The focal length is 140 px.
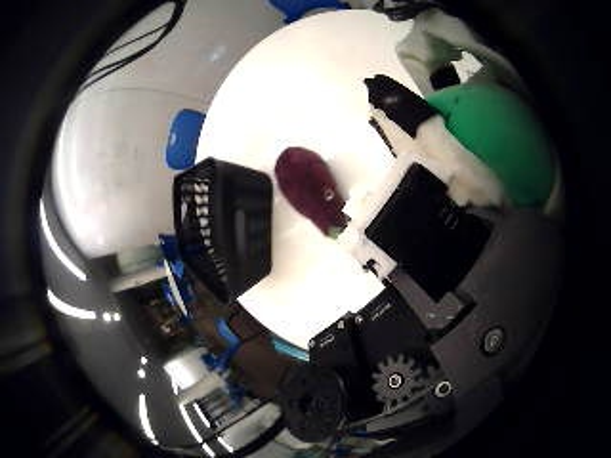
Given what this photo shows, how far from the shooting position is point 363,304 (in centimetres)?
23.9

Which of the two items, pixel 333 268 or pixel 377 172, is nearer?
pixel 377 172

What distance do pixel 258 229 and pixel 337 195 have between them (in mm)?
177

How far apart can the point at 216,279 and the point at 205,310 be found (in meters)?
4.37

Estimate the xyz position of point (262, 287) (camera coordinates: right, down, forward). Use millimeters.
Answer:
(-116, 176, 385)

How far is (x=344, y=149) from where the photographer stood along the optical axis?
22.2cm

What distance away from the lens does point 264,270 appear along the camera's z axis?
32.6cm

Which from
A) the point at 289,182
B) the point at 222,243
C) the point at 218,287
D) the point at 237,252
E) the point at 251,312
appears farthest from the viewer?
the point at 251,312

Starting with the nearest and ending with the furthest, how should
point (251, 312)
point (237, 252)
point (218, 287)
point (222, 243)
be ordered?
point (222, 243) < point (237, 252) < point (218, 287) < point (251, 312)

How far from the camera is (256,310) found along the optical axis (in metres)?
0.42

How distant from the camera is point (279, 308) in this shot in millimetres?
360

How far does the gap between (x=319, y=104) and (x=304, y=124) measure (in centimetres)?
5.4

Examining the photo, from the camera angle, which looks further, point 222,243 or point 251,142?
point 251,142

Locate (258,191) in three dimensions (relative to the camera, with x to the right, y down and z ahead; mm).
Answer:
(-88, -68, 274)

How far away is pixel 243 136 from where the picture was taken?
35.1 centimetres

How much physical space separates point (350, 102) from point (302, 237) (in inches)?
10.99

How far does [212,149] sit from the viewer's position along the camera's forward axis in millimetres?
450

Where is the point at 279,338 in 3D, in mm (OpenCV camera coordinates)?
(-97, 471, 496)

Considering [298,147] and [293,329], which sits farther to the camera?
[293,329]

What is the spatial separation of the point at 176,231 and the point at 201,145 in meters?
0.40

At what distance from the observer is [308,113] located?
244 mm

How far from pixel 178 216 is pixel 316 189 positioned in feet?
1.65

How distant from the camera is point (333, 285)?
0.882 ft
